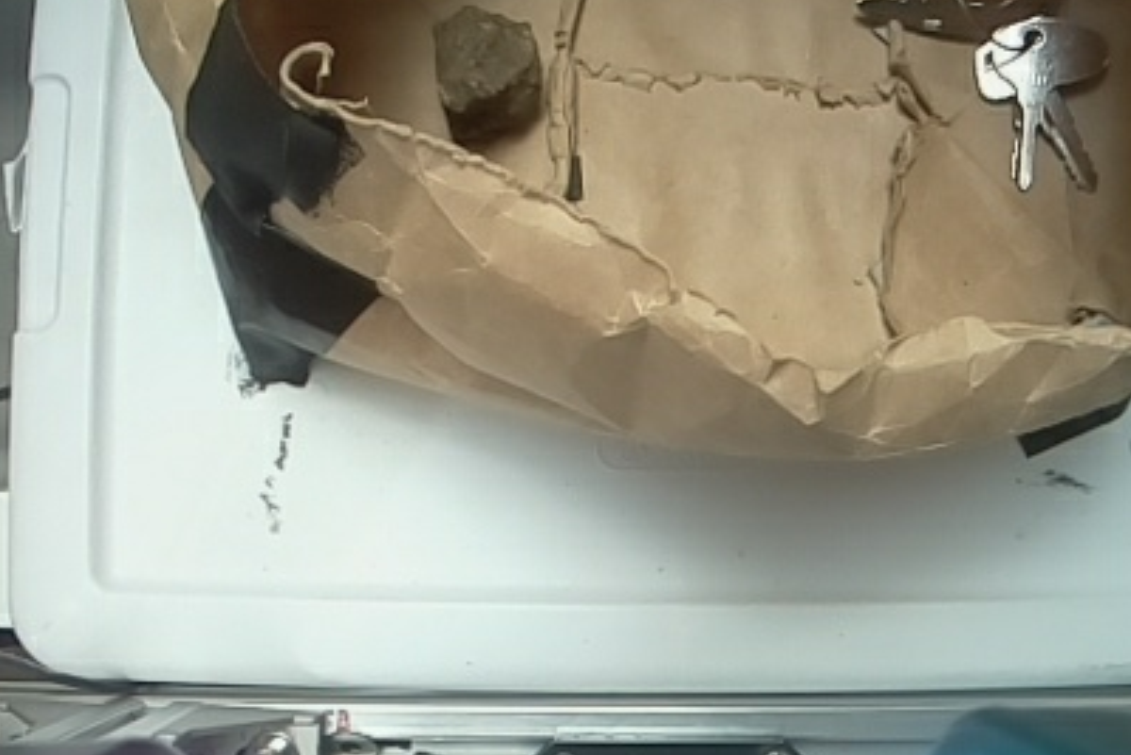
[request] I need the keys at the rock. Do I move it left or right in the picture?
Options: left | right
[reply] left
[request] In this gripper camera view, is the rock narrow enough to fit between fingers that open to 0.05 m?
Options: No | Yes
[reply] Yes
